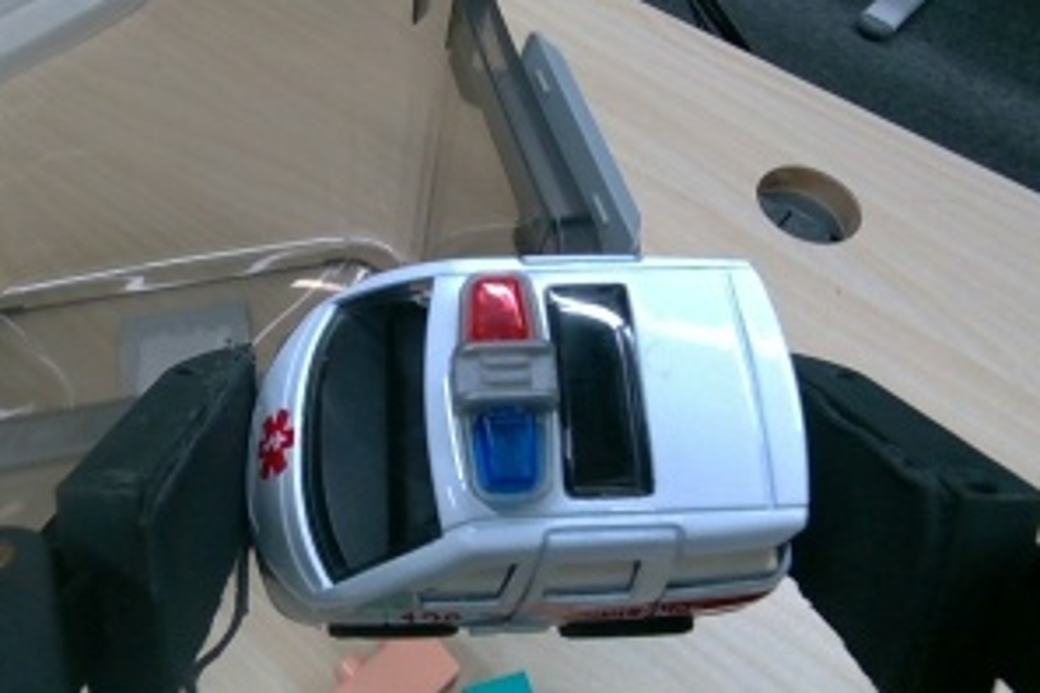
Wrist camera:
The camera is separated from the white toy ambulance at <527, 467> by 7.1 centimeters.
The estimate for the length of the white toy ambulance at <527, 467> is 5.7 centimeters.
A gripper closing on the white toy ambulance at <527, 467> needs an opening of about 4.0 centimeters.
